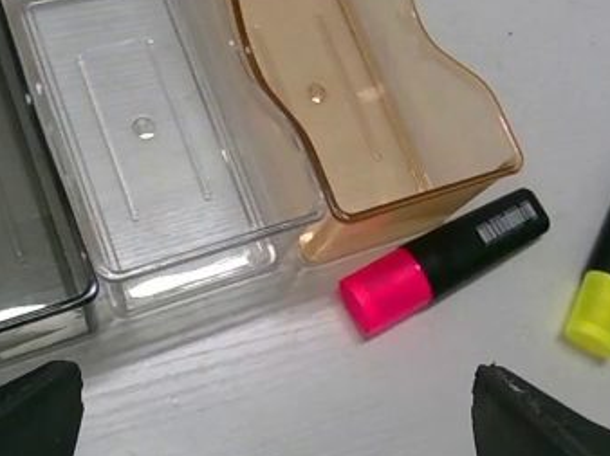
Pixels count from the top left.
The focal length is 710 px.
How far apart sideways are the gripper tips and the yellow-capped highlighter at (607, 301), and in what direction? (Unit: inches) No need to be exact. Number only. Positive means right.
Answer: +6
How far does the camera sit from the yellow-capped highlighter at (607, 301)? (Unit: inches) No need to be exact. Number only.
Answer: 12
